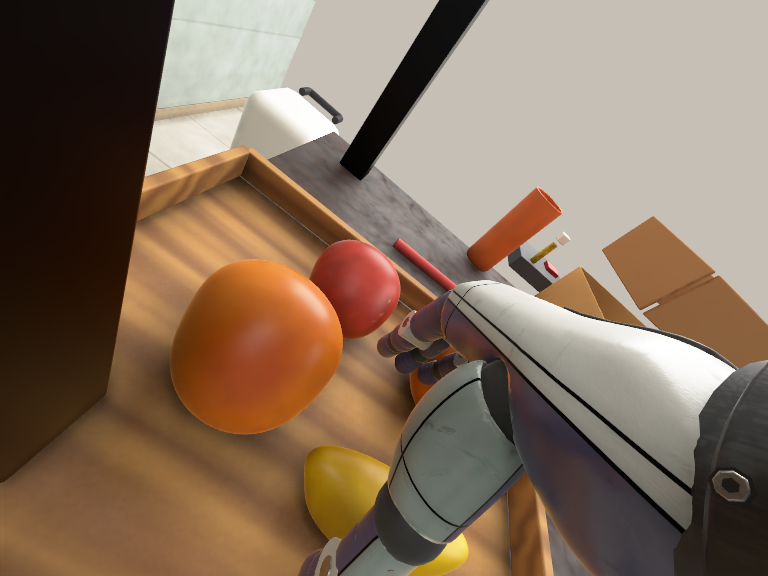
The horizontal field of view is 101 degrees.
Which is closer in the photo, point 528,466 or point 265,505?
point 528,466

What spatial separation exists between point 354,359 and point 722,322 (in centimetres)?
46.3

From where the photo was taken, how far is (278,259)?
10.80 inches

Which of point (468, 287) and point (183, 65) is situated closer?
point (468, 287)

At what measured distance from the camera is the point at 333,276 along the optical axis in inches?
8.83

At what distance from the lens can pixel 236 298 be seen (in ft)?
0.473

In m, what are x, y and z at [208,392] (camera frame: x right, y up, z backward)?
(-0.076, -0.045, -0.138)

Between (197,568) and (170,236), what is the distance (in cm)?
19.5

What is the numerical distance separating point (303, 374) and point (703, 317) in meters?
0.501

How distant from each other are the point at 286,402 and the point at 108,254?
9.4cm

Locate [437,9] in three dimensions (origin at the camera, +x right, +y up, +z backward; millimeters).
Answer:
(63, 330, -377)

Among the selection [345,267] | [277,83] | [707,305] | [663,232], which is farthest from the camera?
[277,83]

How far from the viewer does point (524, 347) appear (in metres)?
0.074

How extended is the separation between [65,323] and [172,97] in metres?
1.876

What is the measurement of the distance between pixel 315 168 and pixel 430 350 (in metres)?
0.363

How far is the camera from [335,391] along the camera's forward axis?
231 mm

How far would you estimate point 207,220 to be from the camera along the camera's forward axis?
25.4 centimetres

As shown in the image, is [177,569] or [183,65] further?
[183,65]

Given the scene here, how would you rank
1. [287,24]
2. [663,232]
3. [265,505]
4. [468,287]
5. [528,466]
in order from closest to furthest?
[528,466], [468,287], [265,505], [663,232], [287,24]

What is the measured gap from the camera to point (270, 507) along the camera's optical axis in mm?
168

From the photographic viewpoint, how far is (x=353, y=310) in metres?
0.223

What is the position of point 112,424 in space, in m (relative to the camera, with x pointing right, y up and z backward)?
(-0.128, -0.065, -0.150)

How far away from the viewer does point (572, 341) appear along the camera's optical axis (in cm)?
6.5
